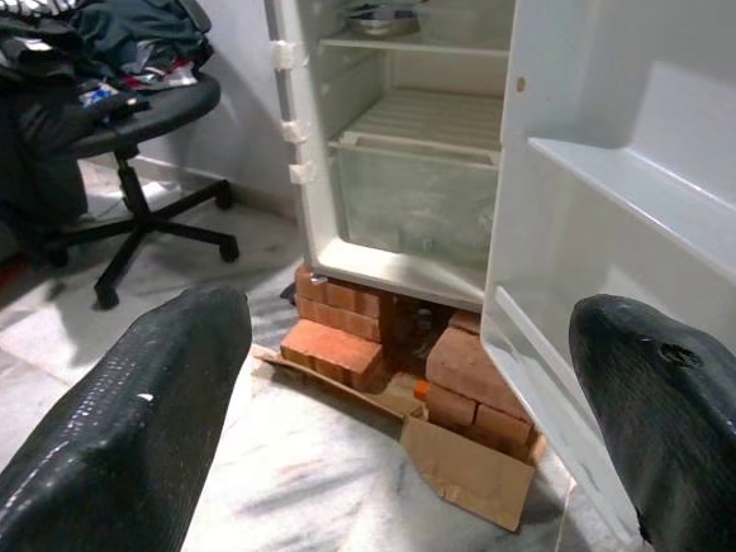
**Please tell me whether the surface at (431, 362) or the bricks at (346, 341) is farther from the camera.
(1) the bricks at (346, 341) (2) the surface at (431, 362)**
1

